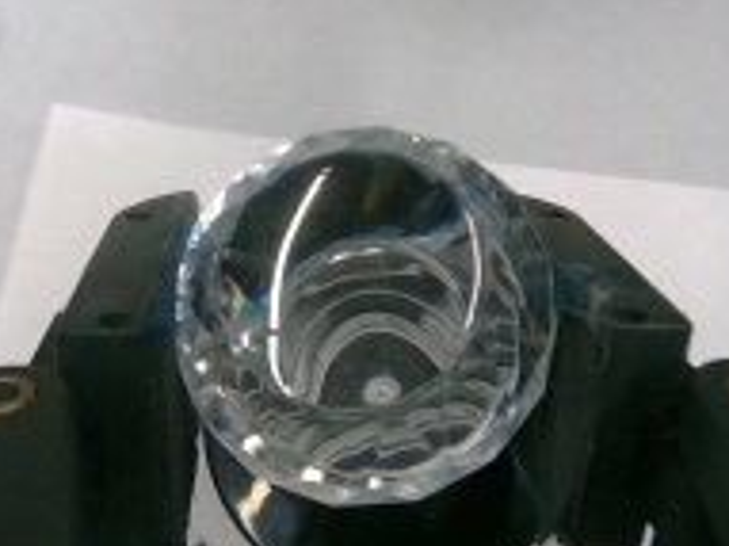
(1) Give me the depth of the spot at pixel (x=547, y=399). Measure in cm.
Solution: Approximately 9.2 centimetres.
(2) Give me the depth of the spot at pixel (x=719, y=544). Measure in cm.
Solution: Approximately 7.1 centimetres.
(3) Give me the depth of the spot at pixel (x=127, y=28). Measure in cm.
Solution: Approximately 17.5 centimetres.
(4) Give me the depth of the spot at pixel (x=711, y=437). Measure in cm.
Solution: Approximately 7.4 centimetres.
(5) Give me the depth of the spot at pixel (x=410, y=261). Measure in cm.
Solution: Approximately 8.7 centimetres.
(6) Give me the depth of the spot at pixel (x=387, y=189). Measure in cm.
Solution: Approximately 8.9 centimetres.
